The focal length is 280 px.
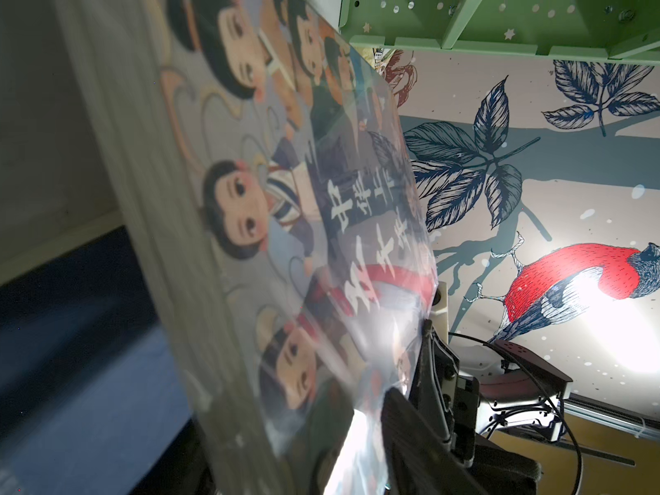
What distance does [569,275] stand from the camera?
26.32 inches

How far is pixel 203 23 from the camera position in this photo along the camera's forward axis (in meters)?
0.06

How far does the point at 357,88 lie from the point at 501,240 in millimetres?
640

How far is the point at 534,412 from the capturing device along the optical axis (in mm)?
414

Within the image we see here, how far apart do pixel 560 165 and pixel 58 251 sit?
0.76 meters

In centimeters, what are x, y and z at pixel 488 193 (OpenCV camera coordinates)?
(34.3, -11.1, 64.4)

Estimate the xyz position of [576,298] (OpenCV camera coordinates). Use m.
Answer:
(0.550, 0.107, 0.686)

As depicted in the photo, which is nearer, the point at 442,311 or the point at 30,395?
the point at 30,395

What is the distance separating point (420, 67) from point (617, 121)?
0.36 metres

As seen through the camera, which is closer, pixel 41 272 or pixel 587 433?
pixel 41 272

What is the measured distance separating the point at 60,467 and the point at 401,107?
27.29 inches

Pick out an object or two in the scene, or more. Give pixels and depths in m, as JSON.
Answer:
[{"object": "cartoon book", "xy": [296, 223], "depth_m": 0.085}, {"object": "wall", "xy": [611, 326], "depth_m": 0.693}]

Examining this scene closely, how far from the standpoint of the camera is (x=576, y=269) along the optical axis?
66.0cm

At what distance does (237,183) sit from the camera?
0.210 feet

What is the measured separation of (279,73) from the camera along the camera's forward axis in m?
0.09

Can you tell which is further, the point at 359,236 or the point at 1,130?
the point at 359,236

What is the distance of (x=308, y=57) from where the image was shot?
0.342ft

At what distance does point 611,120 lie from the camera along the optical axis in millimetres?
549
